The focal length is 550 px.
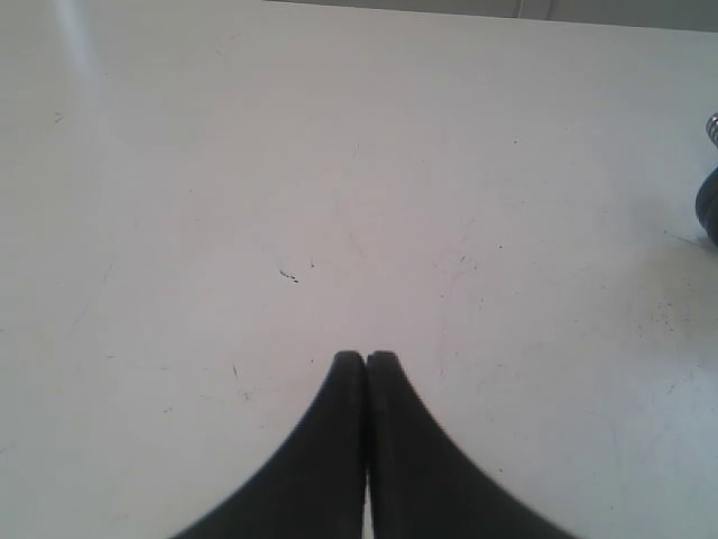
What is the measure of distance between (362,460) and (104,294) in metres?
0.249

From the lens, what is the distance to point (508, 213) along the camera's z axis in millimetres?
385

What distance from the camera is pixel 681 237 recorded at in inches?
14.93

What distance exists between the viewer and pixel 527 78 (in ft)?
1.860

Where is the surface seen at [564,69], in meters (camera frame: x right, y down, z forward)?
(0.221, -0.186, 0.591)

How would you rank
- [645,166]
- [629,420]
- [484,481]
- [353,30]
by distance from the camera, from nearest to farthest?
[484,481]
[629,420]
[645,166]
[353,30]

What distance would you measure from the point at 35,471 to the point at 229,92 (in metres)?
0.358

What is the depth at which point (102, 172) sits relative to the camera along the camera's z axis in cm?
38.9

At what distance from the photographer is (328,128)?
46.2 cm

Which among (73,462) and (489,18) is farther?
(489,18)

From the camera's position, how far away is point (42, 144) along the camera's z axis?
410 mm

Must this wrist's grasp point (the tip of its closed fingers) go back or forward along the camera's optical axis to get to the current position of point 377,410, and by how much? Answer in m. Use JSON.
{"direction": "back", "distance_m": 0.029}

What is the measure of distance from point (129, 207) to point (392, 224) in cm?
17.1

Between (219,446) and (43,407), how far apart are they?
81 millimetres

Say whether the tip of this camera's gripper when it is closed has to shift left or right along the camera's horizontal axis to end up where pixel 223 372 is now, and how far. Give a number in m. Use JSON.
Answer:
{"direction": "left", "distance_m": 0.066}

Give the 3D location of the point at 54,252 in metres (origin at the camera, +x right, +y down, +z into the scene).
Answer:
(-0.175, 0.004, 0.323)

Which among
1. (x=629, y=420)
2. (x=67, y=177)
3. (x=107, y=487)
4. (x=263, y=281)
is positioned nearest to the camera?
(x=107, y=487)

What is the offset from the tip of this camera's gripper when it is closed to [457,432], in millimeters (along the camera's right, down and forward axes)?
(44, 53, 131)

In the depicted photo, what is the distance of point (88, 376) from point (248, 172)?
188 mm

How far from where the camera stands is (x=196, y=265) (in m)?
0.322

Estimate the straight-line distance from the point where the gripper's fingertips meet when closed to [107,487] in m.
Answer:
0.156

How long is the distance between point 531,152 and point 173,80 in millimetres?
326

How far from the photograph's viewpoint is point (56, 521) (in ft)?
0.687

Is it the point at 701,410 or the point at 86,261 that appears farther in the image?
the point at 86,261

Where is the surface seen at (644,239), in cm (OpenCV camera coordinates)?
(19.3, -0.3, 37.4)

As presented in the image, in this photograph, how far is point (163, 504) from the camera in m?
0.217

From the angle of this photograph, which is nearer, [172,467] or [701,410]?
[172,467]
